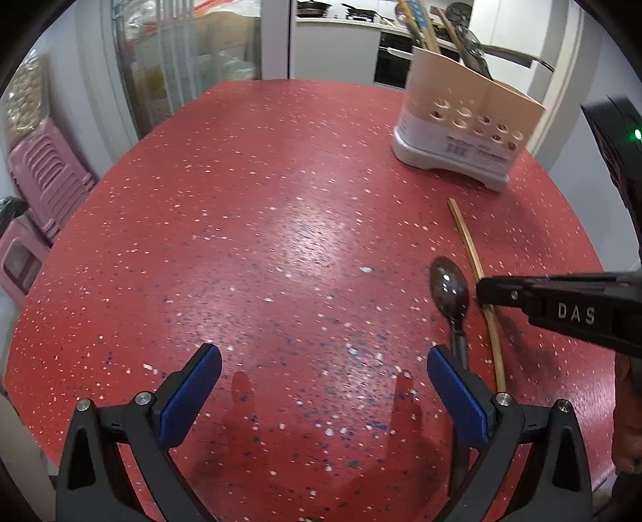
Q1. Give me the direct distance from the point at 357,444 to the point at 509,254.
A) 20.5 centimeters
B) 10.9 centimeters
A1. A

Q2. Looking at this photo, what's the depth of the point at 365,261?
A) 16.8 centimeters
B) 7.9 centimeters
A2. A

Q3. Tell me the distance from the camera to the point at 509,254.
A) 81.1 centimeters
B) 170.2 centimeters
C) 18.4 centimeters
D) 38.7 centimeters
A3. C

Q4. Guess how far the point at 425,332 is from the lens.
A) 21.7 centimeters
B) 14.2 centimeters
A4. B

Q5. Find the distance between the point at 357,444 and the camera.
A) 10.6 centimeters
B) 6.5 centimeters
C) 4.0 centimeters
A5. A

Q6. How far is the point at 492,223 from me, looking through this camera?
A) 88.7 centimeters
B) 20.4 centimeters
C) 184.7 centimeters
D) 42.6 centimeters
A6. B

